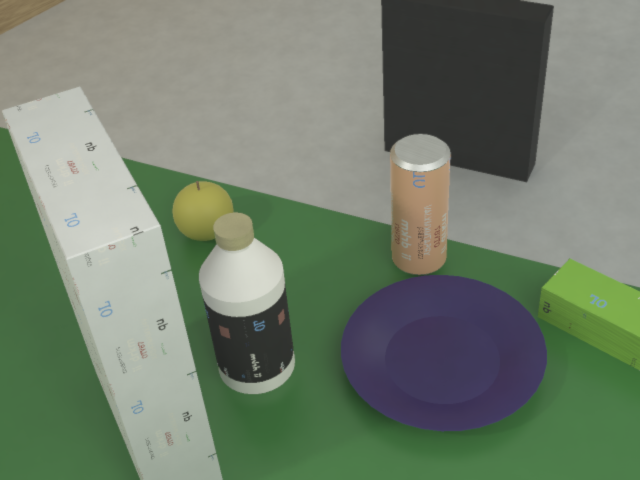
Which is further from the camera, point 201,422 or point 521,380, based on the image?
point 521,380

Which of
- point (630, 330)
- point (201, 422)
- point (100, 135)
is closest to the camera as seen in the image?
point (100, 135)

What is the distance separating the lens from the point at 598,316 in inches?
30.50

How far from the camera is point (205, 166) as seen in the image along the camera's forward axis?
101.57 inches

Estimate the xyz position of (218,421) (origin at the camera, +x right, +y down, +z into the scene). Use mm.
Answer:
(-85, 153, 767)

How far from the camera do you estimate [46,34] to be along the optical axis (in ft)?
10.510

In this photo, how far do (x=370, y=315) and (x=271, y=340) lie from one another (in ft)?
0.376

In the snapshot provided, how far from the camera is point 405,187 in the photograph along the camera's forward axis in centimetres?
80.7

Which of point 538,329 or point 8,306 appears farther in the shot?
point 8,306

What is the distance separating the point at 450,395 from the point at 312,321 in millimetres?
151

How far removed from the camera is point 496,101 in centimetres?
230.7

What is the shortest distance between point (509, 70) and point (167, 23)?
4.712ft

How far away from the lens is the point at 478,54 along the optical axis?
224.1 cm

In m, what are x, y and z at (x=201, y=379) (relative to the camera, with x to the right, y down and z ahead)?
(-0.104, 0.123, 0.802)

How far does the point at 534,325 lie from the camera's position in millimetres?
798

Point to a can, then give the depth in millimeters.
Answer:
[419, 203], 813 millimeters

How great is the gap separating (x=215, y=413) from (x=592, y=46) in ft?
8.088

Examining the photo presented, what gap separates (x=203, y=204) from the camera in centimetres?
89.8

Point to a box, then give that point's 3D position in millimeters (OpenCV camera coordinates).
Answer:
(116, 284), at (-120, 26, 540)
